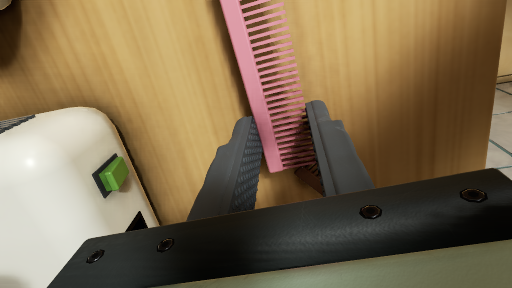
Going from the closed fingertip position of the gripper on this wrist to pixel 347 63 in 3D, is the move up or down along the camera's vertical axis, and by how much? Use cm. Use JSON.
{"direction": "up", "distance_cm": 4.2}

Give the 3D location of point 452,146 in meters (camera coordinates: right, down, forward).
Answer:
(0.142, 0.002, 0.214)

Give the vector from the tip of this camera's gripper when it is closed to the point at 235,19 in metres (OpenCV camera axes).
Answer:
(-0.028, -0.055, -0.028)

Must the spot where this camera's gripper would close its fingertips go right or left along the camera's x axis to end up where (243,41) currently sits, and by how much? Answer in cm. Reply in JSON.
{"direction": "left", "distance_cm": 2.4}

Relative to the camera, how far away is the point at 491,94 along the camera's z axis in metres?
0.195

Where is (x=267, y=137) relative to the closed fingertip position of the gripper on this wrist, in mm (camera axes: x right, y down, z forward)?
(-10, 7, 0)

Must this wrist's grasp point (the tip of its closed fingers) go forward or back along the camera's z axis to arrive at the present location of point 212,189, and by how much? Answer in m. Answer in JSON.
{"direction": "back", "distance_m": 0.071}

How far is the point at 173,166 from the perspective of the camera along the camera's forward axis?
240mm

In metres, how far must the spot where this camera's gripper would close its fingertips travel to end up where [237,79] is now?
0.049

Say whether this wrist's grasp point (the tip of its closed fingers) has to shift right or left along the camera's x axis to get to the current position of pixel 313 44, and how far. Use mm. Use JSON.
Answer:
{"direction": "right", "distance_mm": 20}

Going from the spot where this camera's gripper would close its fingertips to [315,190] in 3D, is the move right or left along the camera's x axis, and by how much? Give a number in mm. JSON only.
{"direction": "right", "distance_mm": 32}

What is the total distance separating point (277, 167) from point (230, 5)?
0.329 feet

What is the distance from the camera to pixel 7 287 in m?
0.189

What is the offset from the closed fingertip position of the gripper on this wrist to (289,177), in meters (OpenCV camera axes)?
(0.010, 0.038, 0.051)

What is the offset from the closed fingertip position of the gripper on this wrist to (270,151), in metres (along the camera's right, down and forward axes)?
(-0.008, 0.016, 0.005)

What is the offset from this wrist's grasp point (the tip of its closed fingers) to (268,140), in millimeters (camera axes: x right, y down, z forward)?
(-9, 9, 1)

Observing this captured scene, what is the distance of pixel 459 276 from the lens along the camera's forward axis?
0.046 m

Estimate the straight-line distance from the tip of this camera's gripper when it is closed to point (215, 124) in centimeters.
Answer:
5.9
